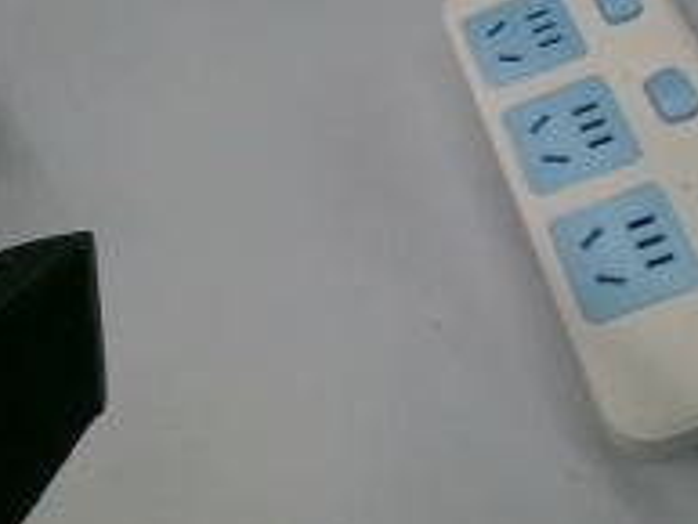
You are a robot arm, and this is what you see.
Is the white power strip at 645,200 more remote from the camera than pixel 77,196? No
Distance of pixel 146,457 from the lens? A rough figure will do. ~27 centimeters
Could you estimate how far pixel 374,453 is from the camera? A rough figure will do. ~25 centimeters
Tell me if pixel 692,312 is beyond 16 centimeters from the camera. Yes
If I'm looking through this camera, how far away is pixel 685,439? A rough figure will do. ~20 centimeters
In this picture, how far from the camera is pixel 157,327? A rough figure will do. ~29 centimeters
